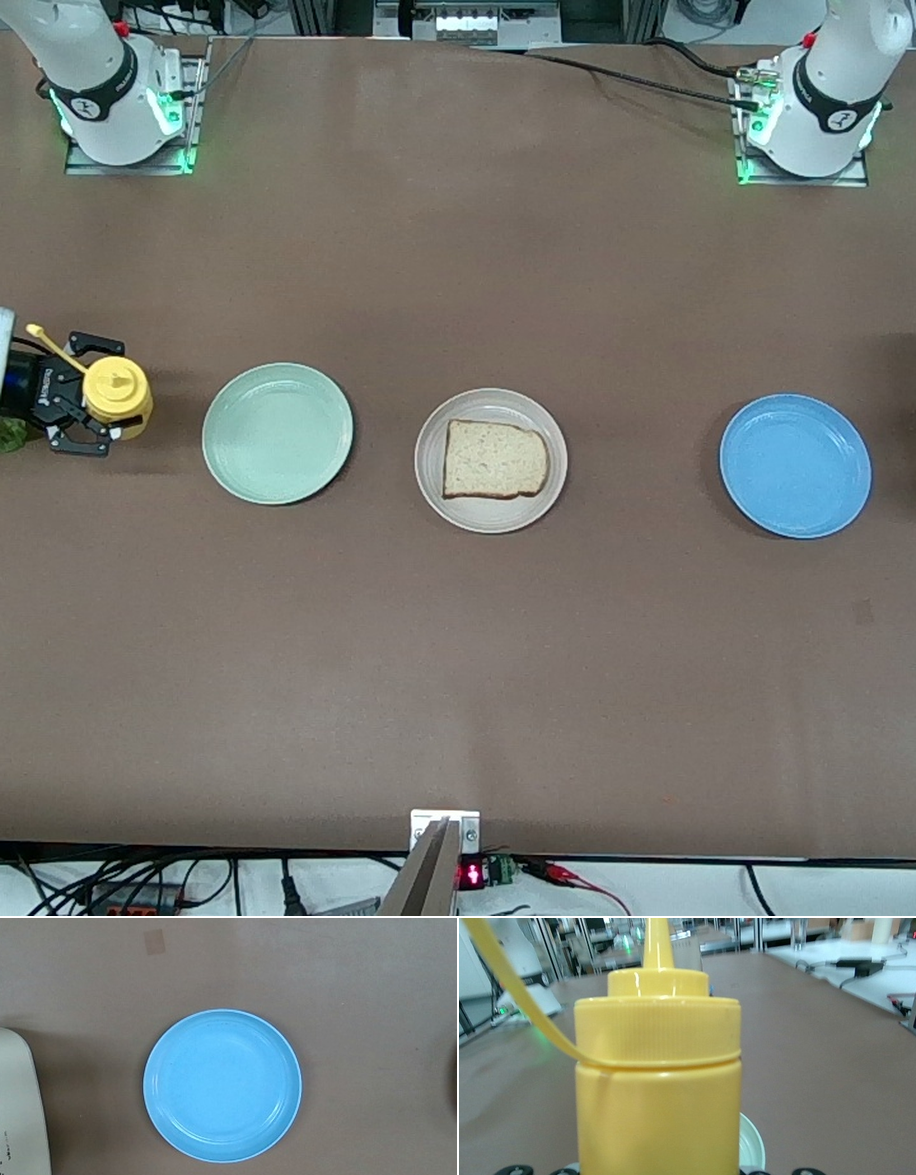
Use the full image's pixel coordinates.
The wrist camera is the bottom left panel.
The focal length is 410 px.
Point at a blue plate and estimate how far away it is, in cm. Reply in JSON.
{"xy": [222, 1086], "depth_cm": 53.0}
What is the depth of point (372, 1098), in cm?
52.7
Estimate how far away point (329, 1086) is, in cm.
52.9
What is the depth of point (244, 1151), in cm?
53.3
